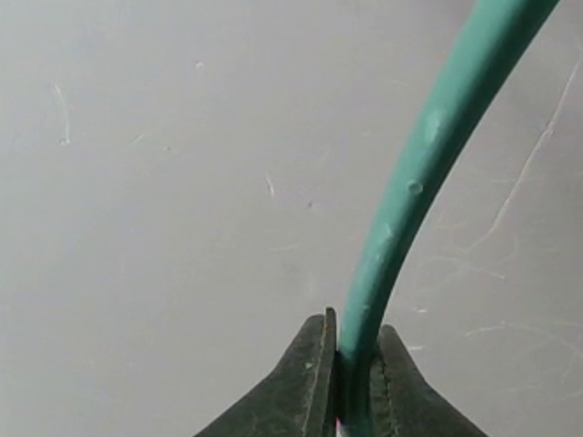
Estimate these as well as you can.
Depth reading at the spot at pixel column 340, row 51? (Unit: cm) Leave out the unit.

33.1

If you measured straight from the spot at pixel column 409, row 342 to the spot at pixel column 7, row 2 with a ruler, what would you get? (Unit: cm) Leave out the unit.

24.3

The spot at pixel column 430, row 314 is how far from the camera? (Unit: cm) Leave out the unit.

35.7

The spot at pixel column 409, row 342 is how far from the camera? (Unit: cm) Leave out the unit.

35.6

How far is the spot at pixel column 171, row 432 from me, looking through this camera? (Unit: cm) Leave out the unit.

33.7

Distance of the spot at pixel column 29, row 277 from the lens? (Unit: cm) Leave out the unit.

31.7

